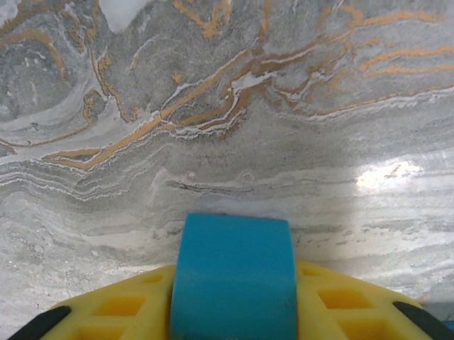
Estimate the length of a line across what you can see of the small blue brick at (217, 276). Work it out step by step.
True size ≈ 3.1 cm
Endpoints: (175, 276), (295, 276)
Size in pixels = 295 − 175 = 120 px
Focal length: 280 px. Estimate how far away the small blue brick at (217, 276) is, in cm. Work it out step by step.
Distance = focal length × true size ÷ size in pixels = 280 × 3.1 ÷ 120 = 7.2 cm
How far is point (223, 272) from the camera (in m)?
0.071
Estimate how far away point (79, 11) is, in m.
0.071
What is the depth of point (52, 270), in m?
0.112
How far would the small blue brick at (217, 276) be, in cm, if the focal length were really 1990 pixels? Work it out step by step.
Distance = focal length × true size ÷ size in pixels = 1990 × 3.1 ÷ 120 = 51.4 cm
